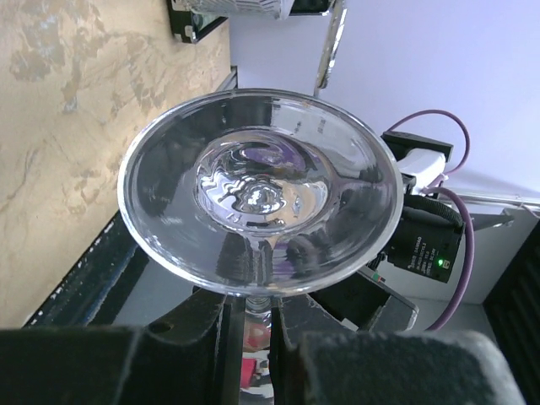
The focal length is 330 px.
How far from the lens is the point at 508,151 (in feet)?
2.81

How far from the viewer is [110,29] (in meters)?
0.35

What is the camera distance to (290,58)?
80.7cm

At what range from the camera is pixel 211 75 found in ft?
2.24

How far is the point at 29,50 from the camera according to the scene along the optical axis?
0.836 feet

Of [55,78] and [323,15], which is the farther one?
[323,15]

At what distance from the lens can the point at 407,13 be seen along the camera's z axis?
703mm

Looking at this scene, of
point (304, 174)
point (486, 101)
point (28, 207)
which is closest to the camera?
point (304, 174)

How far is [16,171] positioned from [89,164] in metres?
0.09

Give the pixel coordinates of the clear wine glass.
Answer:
(257, 190)

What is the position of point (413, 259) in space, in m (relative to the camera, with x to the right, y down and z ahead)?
(0.118, 0.046, 0.280)

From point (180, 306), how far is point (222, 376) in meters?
0.02

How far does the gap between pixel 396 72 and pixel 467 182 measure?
1.296ft

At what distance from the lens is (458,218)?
28.3cm

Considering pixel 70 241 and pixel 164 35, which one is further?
pixel 164 35

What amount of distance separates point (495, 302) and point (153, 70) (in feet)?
11.38

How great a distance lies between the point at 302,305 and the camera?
87 millimetres

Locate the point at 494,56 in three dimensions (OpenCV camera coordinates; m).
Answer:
(0.489, -0.332, 0.727)
